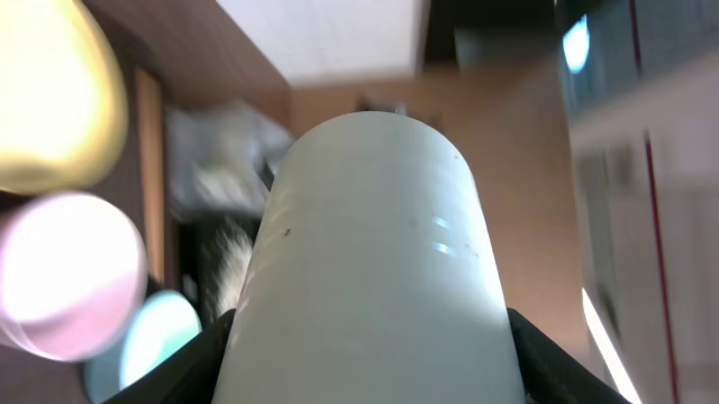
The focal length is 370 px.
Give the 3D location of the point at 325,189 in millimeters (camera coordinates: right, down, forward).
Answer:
(-9, -4, 93)

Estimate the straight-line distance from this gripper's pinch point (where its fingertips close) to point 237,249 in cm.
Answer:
58.1

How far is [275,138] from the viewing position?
60.8 cm

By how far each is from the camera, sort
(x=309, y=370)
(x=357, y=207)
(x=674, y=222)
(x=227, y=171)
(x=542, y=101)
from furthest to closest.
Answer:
1. (x=674, y=222)
2. (x=542, y=101)
3. (x=227, y=171)
4. (x=357, y=207)
5. (x=309, y=370)

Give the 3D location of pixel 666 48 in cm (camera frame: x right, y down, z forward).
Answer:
(197.7, -100.4, 234.7)

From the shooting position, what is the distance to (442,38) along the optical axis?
83.7 cm

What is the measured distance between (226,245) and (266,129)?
200mm

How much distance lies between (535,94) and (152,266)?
950 millimetres

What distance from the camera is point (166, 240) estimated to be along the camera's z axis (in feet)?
1.441

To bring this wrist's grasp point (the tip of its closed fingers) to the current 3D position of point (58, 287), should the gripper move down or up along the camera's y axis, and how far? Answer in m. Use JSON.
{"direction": "down", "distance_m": 0.037}

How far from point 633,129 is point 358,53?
2.852 m

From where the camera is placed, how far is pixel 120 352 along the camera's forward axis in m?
0.312

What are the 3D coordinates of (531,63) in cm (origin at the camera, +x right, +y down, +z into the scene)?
(44.4, -36.7, 95.1)

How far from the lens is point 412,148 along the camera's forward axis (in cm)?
10.3

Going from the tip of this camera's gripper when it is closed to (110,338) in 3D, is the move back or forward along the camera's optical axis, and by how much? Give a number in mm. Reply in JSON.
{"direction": "forward", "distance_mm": 194}

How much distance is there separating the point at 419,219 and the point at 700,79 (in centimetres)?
310.0

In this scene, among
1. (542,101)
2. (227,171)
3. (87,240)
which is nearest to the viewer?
(87,240)

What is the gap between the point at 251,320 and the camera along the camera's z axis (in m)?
0.078

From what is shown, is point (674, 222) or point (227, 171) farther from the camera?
point (674, 222)

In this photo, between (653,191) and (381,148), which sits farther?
(653,191)

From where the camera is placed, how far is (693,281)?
280.4 cm

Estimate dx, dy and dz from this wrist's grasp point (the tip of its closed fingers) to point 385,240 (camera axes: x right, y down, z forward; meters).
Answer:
(0.006, -0.025, -0.014)

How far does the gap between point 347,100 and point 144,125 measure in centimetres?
65.7

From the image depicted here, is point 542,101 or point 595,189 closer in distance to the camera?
point 542,101

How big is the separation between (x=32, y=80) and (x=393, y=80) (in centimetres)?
82.1

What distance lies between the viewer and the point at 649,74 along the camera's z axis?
243.6 cm

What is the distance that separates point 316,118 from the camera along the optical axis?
40.25 inches
